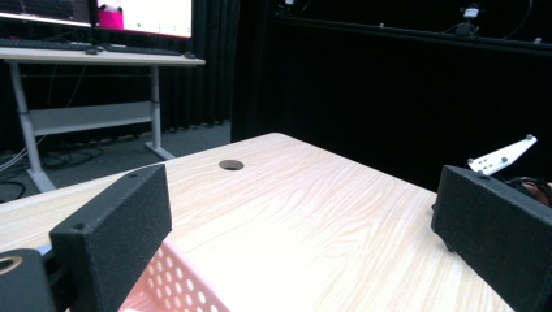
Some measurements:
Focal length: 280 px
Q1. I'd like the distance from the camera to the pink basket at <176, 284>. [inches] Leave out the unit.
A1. 9.0

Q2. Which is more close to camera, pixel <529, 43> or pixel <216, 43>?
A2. pixel <529, 43>

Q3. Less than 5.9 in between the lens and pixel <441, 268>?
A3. nope

